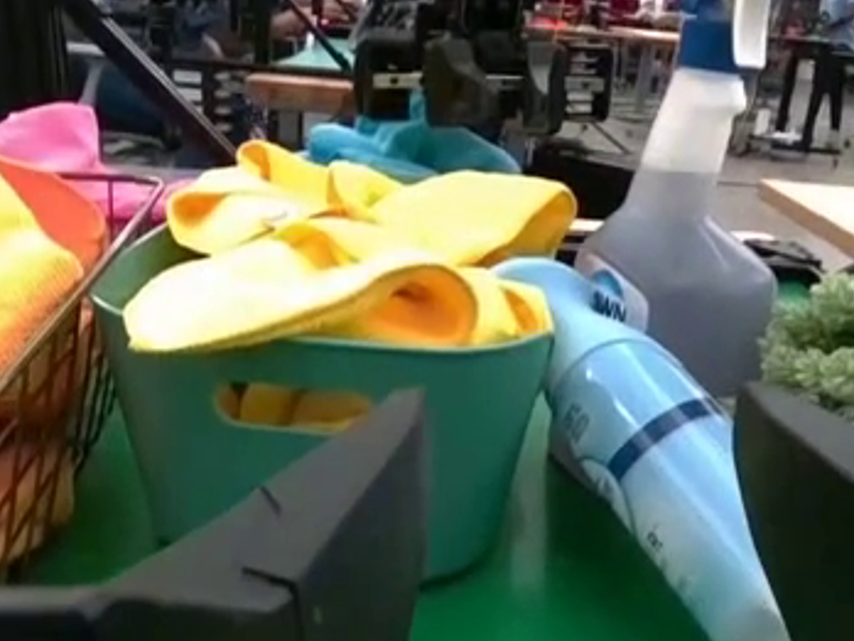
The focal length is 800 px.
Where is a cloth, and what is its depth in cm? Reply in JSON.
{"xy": [366, 273], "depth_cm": 29.5}
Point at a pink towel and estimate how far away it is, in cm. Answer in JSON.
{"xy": [50, 136], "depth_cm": 54.0}
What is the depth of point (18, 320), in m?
0.281
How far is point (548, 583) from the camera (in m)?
0.350
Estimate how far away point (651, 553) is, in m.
0.309
